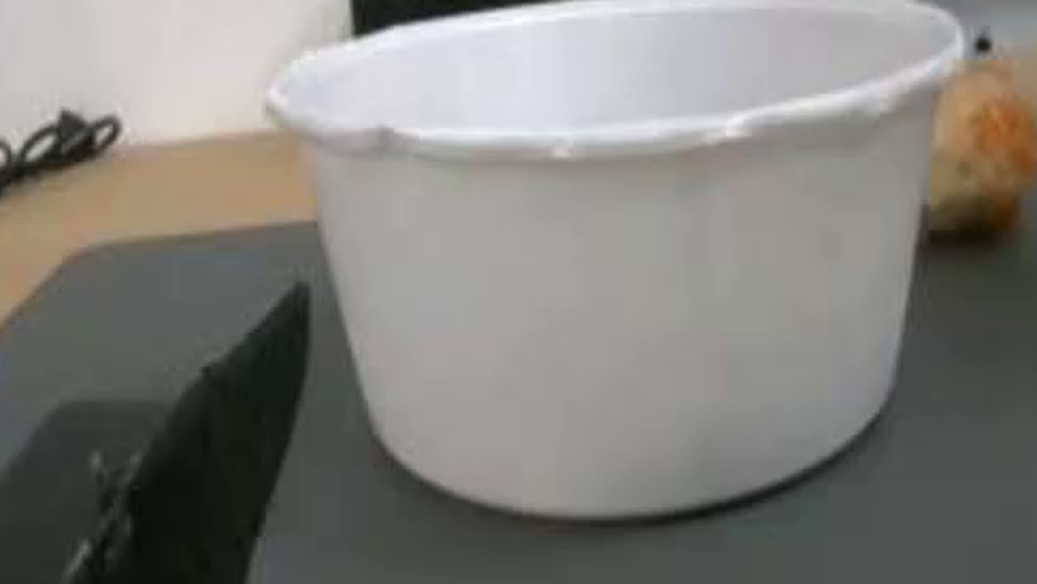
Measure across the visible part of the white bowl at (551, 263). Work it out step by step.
True size ≈ 17.9 cm
Endpoints: (334, 281), (918, 234)
Apparent size = √((918 - 334)² + (281 - 234)²) = 586 px
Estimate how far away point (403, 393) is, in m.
0.30
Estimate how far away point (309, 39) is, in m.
0.80
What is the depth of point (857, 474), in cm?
32.5
